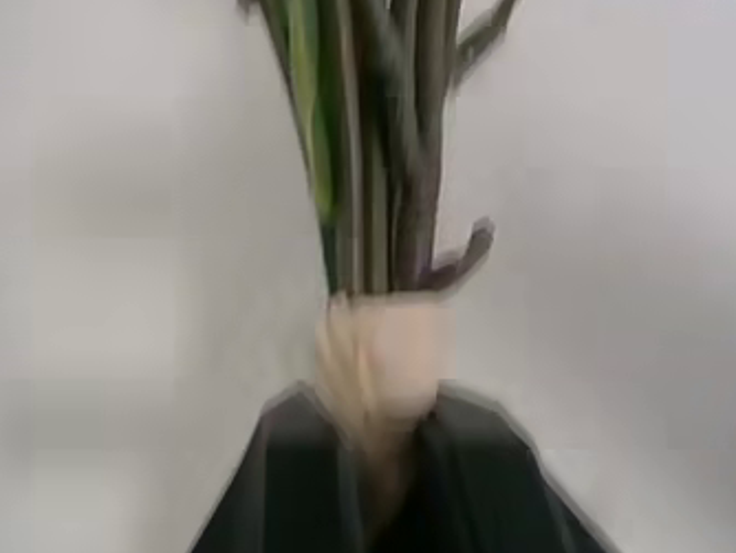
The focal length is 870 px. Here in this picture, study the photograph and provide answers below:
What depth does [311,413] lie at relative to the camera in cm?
8.2

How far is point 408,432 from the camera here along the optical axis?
83mm

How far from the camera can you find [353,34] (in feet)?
0.316

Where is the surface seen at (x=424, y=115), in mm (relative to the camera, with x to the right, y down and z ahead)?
(6, -18, 98)

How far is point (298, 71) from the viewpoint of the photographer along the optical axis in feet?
0.324

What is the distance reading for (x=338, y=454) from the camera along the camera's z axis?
7.4 cm

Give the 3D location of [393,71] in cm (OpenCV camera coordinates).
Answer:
(0.3, -2.2, 9.6)

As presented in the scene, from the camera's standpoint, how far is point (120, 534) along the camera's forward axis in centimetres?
15.2

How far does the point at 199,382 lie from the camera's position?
6.54 inches

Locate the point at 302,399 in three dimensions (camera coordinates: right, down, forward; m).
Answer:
(-0.006, 0.012, 0.085)

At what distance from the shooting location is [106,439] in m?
0.159

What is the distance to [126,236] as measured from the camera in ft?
0.566
